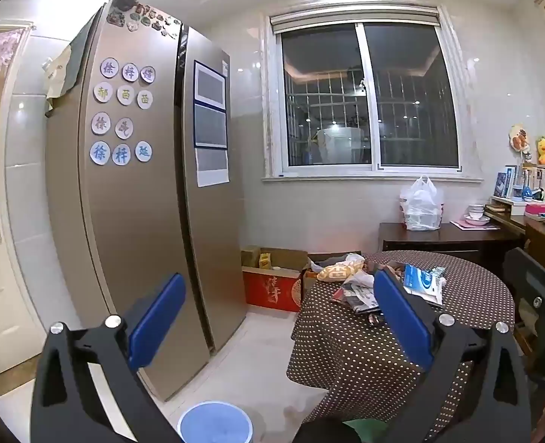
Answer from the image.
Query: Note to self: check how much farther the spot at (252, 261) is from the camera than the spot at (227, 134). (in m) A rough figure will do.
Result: 0.4 m
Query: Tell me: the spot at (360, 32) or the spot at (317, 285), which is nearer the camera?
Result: the spot at (317, 285)
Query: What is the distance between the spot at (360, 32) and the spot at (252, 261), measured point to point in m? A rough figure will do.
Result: 1.9 m
